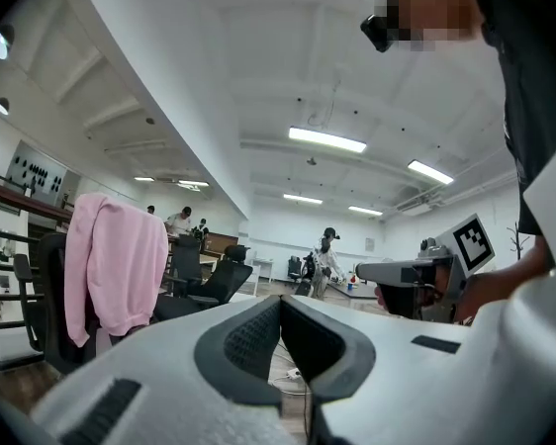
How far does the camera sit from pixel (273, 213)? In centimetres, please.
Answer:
Depth: 628.7 centimetres.
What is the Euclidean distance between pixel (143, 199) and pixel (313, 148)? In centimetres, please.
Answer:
Estimated: 771.4 centimetres.
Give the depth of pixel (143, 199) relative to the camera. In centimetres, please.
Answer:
Somewhere near 571.2 centimetres.
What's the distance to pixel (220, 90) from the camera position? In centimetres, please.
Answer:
Its depth is about 201.5 centimetres.
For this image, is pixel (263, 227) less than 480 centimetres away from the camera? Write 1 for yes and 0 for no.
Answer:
0
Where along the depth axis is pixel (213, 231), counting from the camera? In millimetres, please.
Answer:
I'd estimate 5968 millimetres.
